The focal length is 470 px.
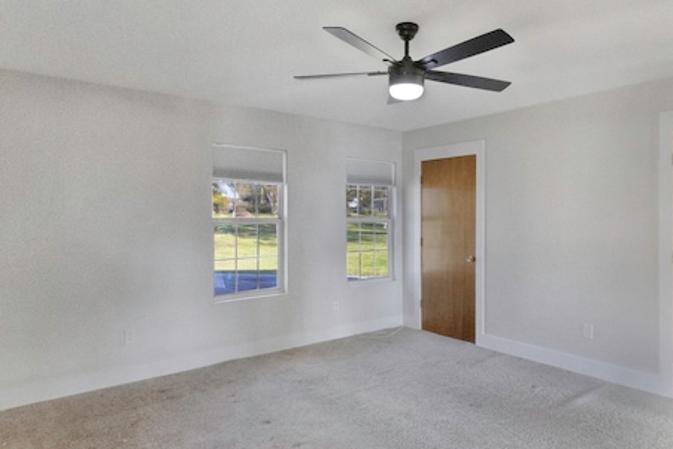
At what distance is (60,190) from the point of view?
369 cm

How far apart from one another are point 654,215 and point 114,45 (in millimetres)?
3996

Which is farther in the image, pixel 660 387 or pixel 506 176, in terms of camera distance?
pixel 506 176

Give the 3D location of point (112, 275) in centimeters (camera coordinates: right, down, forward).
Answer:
(-178, 40, 392)

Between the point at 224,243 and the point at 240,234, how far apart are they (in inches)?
7.1

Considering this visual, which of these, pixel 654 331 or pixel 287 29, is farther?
pixel 654 331

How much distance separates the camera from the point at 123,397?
144 inches

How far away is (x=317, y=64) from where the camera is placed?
320 centimetres

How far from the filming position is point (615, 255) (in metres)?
3.73

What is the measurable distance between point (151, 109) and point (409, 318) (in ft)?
11.9

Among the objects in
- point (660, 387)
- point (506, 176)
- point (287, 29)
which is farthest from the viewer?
point (506, 176)

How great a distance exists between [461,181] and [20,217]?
392 cm

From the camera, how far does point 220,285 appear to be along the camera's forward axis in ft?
14.9

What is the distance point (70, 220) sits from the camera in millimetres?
3743

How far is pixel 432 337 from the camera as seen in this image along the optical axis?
16.9 feet

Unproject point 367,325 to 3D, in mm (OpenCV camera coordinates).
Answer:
(372, 1161, 5457)

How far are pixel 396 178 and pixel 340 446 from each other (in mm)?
3512

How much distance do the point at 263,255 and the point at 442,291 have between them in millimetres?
2030

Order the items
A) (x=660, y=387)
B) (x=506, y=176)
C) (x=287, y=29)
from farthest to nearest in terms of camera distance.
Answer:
(x=506, y=176), (x=660, y=387), (x=287, y=29)

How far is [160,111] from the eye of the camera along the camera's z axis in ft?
13.4

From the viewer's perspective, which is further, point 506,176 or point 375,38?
point 506,176

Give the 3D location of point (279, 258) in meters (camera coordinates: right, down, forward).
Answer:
(-0.57, 0.34, 4.86)

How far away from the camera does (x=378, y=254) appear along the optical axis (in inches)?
223
